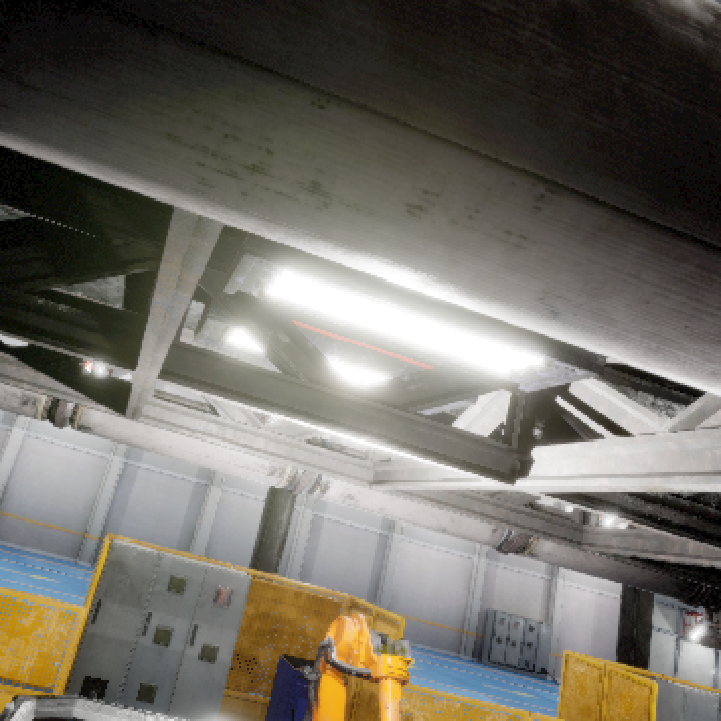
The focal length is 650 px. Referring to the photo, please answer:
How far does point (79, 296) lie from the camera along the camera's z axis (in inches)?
187

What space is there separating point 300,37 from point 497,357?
8.30 ft

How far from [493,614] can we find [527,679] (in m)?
2.58

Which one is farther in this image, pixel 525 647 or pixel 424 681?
pixel 525 647

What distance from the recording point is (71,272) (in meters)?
2.89

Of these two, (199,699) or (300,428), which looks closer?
(300,428)

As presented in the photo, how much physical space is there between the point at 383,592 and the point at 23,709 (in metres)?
25.8

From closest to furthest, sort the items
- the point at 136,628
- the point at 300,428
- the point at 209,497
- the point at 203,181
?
the point at 203,181 < the point at 300,428 < the point at 136,628 < the point at 209,497

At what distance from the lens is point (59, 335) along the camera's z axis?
9.27 ft

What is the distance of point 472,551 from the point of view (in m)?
29.6

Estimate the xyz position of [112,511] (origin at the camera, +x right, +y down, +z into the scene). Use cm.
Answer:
(-966, 579, 2430)

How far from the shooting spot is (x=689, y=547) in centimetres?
502

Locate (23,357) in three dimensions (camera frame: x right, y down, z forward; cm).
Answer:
(-252, -3, 455)

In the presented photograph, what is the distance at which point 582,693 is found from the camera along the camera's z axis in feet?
37.3

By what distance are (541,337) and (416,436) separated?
0.89 meters

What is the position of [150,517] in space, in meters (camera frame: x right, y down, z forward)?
(-8.29, 6.09, 24.80)

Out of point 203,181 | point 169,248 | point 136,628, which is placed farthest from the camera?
point 136,628

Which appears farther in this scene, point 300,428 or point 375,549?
point 375,549

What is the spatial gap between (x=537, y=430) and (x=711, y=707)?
1093 cm

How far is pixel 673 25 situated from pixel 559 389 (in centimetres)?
281

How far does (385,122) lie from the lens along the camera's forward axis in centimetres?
68

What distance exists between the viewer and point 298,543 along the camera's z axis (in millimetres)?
26565

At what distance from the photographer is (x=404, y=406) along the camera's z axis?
340 centimetres
